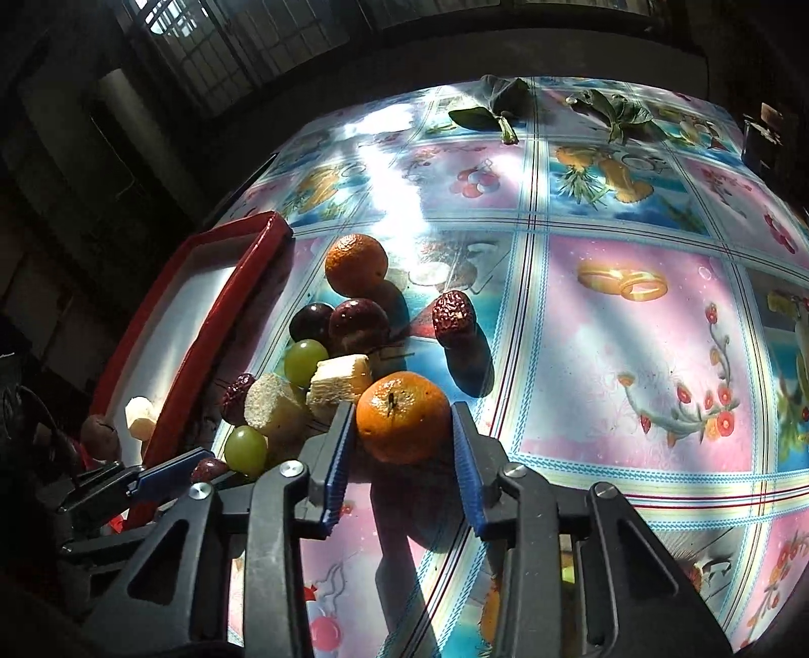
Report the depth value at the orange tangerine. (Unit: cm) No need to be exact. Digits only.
10
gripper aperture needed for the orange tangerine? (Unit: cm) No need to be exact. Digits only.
3
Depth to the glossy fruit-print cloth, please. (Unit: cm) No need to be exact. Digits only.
12
